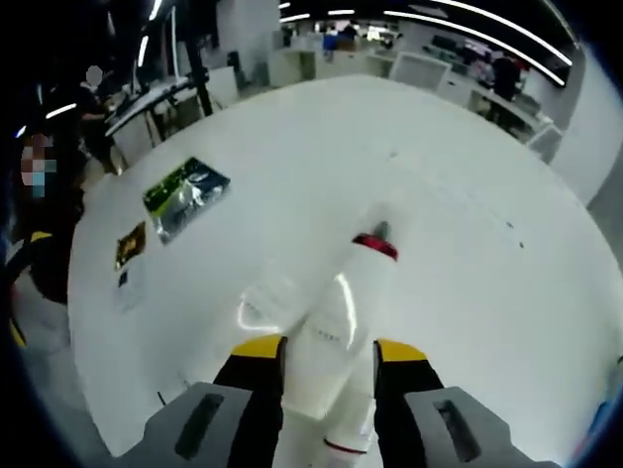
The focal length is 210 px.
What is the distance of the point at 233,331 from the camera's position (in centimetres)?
15.1

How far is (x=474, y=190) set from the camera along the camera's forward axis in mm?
235

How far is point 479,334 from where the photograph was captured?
0.13m

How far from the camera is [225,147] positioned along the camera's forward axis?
32.9 centimetres

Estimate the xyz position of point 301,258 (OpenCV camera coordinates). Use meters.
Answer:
(-0.009, 0.022, 0.189)

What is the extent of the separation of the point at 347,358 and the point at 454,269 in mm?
140

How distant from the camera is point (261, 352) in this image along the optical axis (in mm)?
84

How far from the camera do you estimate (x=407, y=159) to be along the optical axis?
0.28 meters

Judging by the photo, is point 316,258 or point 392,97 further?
point 392,97

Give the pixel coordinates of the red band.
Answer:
[376,245]

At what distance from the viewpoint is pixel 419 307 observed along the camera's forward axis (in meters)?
0.15

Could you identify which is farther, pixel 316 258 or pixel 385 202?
pixel 385 202

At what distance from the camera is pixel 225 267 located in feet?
0.61

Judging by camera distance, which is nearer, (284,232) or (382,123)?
(284,232)

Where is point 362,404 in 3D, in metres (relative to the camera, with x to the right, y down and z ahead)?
(0.035, 0.123, 0.112)

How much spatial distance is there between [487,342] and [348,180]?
0.24m

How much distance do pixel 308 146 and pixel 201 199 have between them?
6.88 inches

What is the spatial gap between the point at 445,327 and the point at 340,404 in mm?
106
